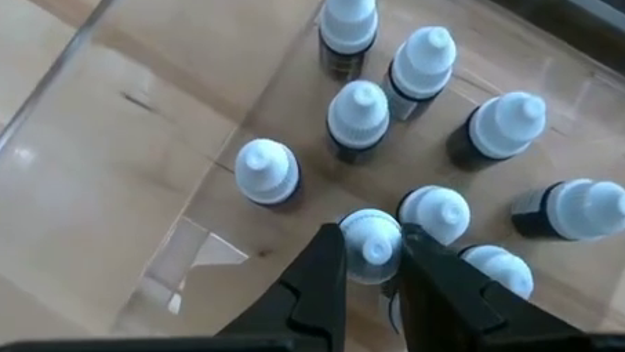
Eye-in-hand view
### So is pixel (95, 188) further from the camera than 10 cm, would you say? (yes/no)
yes

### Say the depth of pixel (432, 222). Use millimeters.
roughly 121 mm

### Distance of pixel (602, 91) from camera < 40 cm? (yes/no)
yes

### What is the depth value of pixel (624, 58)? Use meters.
roughly 0.160 m

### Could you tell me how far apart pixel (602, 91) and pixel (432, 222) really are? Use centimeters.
roughly 10.1 cm

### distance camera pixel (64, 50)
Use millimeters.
roughly 169 mm

